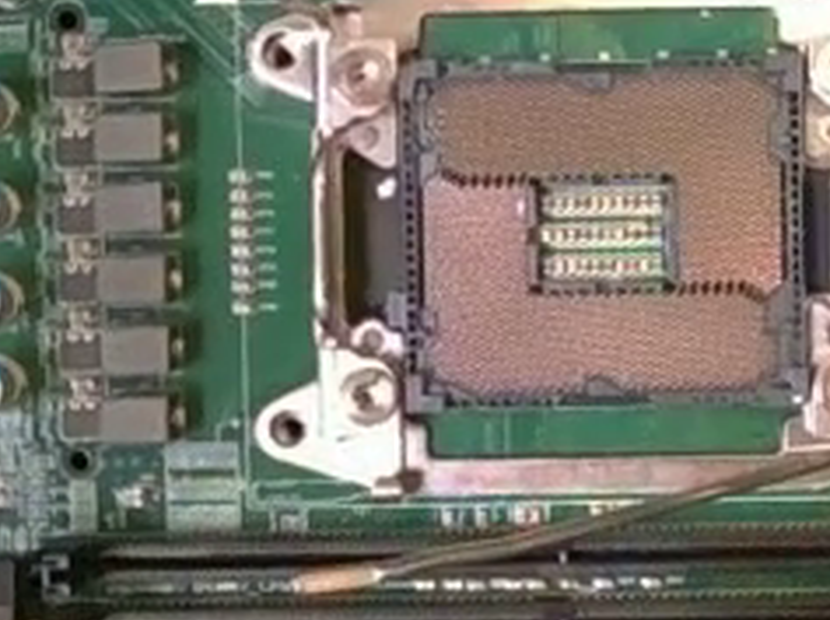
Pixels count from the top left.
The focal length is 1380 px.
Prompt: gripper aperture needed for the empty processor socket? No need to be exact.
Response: 2 in

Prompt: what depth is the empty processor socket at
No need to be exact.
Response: 8 in

